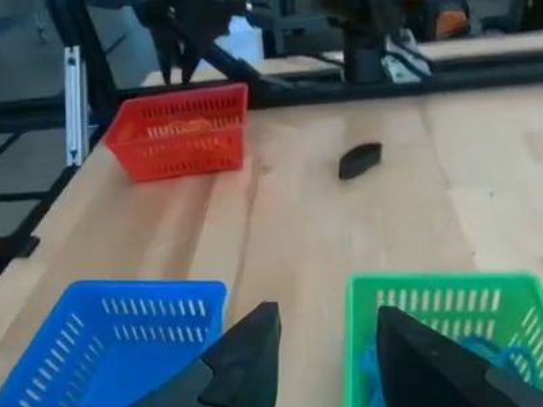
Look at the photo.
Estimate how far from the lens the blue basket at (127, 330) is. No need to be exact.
about 31cm
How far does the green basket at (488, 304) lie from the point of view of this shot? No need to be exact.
about 27cm
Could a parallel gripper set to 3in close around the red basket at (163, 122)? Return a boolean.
false
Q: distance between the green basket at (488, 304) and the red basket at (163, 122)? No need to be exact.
about 44cm
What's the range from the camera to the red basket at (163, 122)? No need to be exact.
about 55cm
